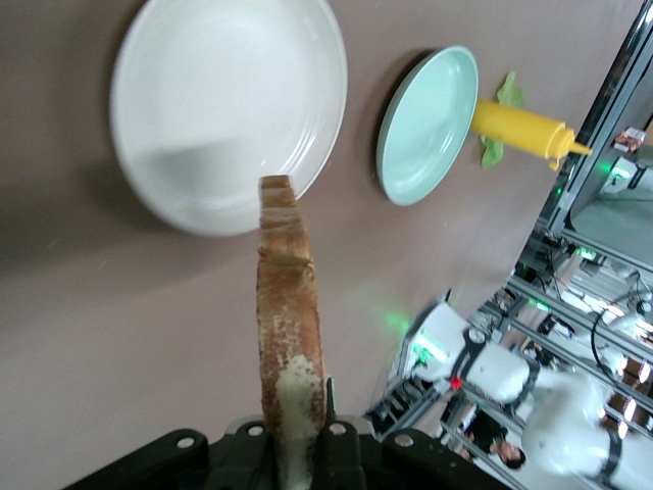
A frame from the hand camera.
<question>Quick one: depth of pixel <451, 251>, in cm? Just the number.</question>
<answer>89.1</answer>
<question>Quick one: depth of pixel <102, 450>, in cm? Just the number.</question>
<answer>38.9</answer>
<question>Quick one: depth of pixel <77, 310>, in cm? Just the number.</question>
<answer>30.0</answer>
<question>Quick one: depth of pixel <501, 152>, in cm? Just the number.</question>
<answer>76.4</answer>
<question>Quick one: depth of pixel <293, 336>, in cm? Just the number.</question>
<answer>10.9</answer>
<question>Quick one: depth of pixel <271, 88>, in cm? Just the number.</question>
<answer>32.2</answer>
